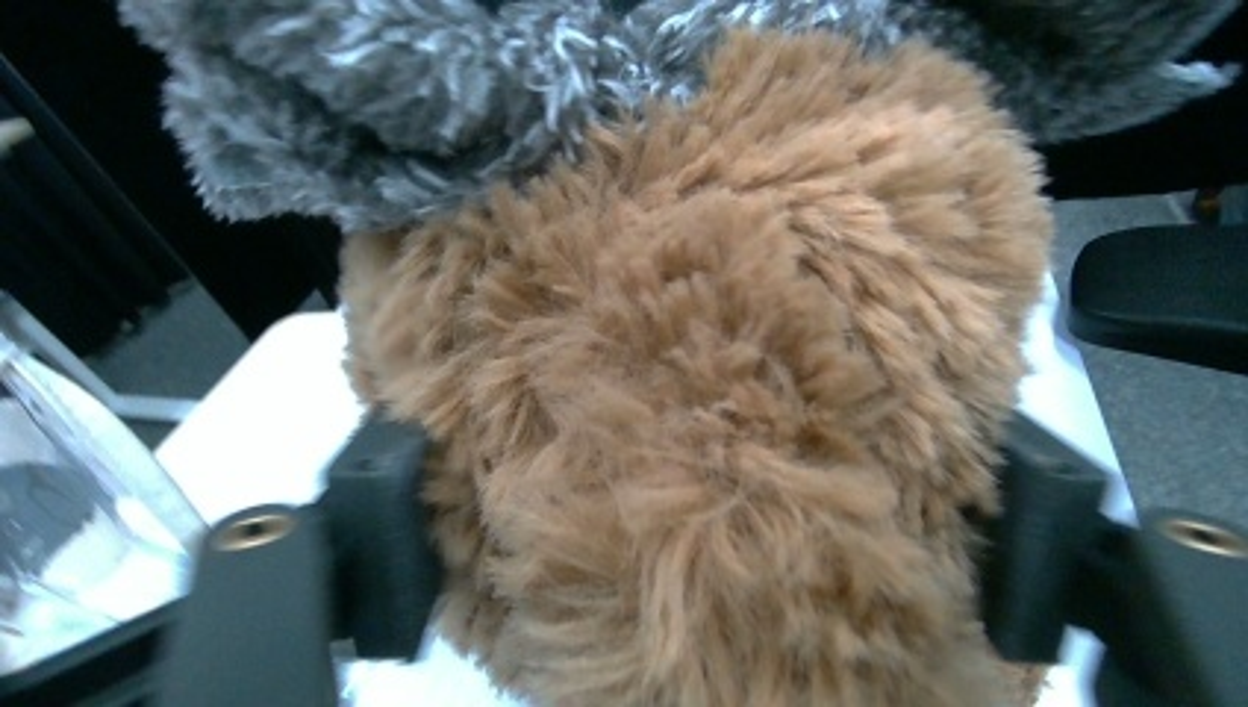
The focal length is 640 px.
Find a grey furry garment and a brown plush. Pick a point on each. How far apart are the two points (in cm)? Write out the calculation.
Grey furry garment: at (357, 110), depth ≈ 7.9 cm
Brown plush: at (690, 343), depth ≈ 7.6 cm
Difference in the image plane ≈ 5.0 cm
Depth difference = 7.9 - 7.6 = 0.3 cm
Distance = √(difference in the image plane² + depth difference²) = √(5.0² + 0.3²) = 5.0 cm
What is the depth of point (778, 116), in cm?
8.4
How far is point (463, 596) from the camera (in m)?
0.09
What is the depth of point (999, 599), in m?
0.08
